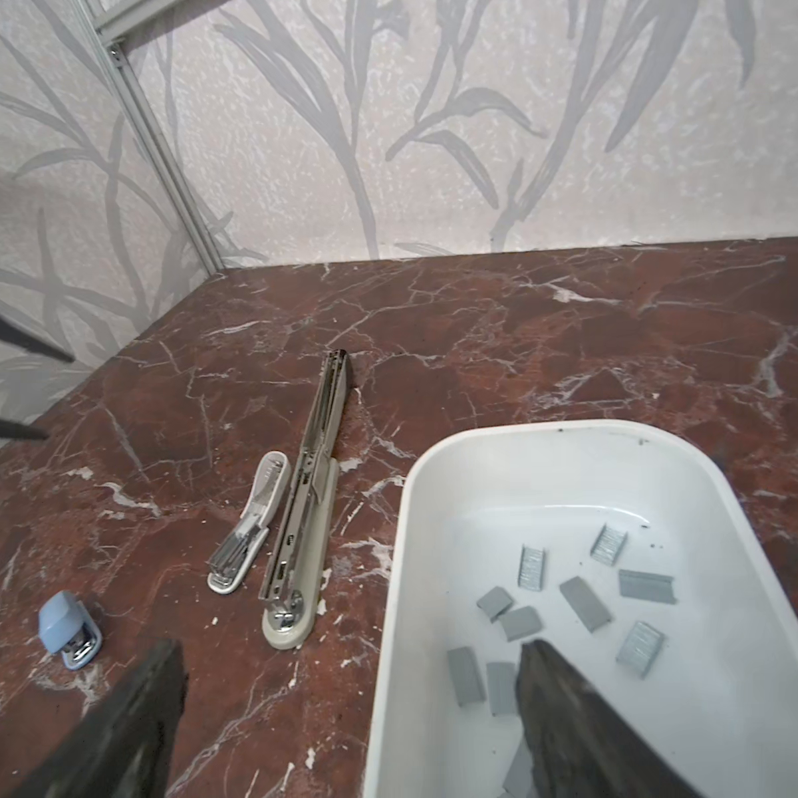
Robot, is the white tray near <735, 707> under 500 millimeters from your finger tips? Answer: yes
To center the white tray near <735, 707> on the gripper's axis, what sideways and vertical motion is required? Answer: 179 millimeters to the right, 120 millimeters down
